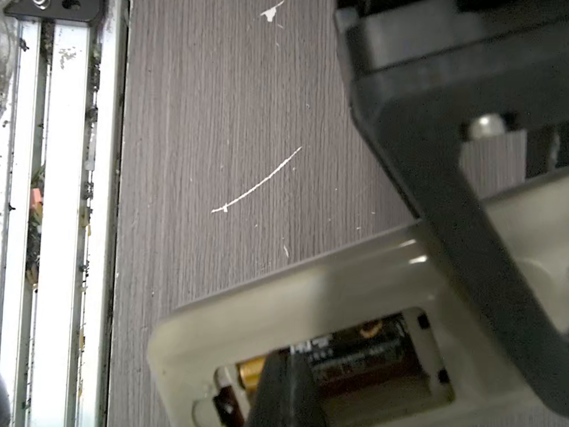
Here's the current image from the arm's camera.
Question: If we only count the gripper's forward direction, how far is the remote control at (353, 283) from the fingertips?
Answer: 0.7 cm from the fingertips.

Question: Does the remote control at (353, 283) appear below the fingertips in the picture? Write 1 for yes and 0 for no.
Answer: 0.

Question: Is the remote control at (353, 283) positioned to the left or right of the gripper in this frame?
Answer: Right, that's it.

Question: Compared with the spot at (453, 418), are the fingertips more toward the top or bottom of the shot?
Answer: The fingertips are nearer the top of the shot than the spot at (453, 418).

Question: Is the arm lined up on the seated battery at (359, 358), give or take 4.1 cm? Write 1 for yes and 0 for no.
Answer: 1

